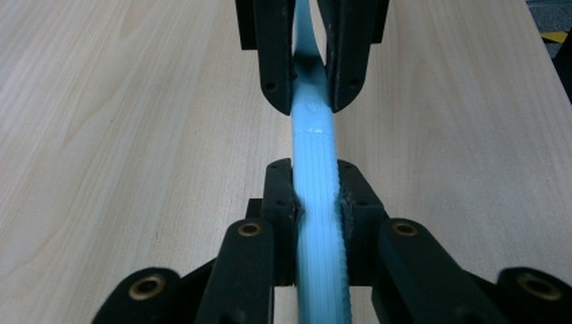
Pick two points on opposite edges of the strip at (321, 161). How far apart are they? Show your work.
Actual size ~ 1.3 cm
Opposite edges: (294, 163), (337, 161)
Size in the image = sqrt((337 - 294)**2 + (163 - 161)**2) = 43 px
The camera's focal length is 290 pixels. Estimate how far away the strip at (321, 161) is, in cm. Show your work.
Distance from the camera = focal length * actual size / size in the image = 290 * 1.3 / 43 = 8.8 cm
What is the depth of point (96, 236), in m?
0.14
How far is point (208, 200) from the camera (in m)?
0.14
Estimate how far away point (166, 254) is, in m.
0.13
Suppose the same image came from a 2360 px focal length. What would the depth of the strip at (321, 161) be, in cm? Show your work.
Distance from the camera = focal length * actual size / size in the image = 2360 * 1.3 / 43 = 71.3 cm
